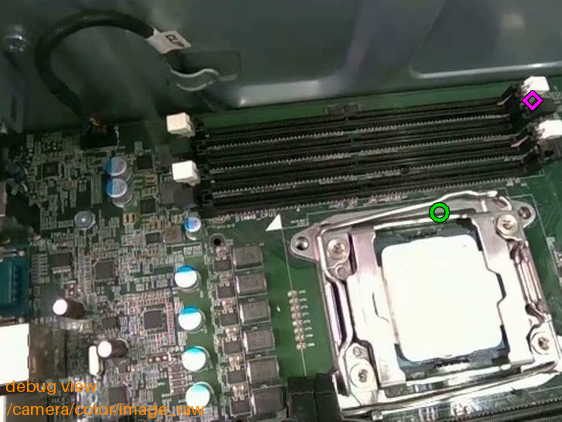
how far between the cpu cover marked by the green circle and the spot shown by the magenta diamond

0.063 metres

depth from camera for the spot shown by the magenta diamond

0.189 metres

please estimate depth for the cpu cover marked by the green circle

0.183 metres

